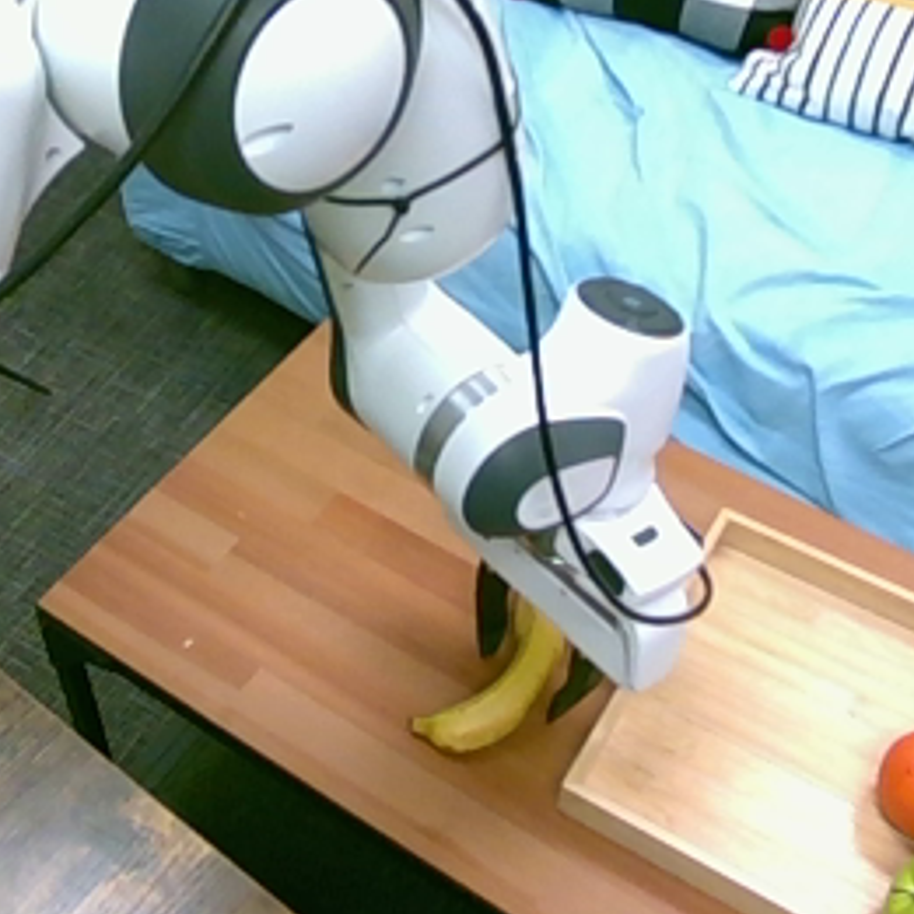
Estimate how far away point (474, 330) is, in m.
0.84
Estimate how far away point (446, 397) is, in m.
0.81
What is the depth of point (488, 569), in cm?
102.0
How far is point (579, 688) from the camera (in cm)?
96.9
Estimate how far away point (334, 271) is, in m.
0.78
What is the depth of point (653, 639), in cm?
88.4
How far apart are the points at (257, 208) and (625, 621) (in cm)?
51.9
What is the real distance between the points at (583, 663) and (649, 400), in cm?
22.3
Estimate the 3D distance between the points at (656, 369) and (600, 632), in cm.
20.0
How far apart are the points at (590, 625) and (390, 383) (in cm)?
23.0
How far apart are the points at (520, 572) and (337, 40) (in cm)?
60.1
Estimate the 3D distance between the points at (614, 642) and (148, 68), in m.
0.59
